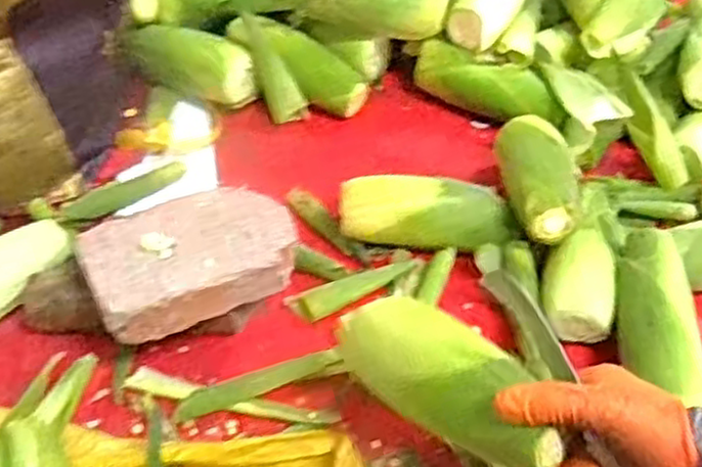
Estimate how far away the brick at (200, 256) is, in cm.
66.6
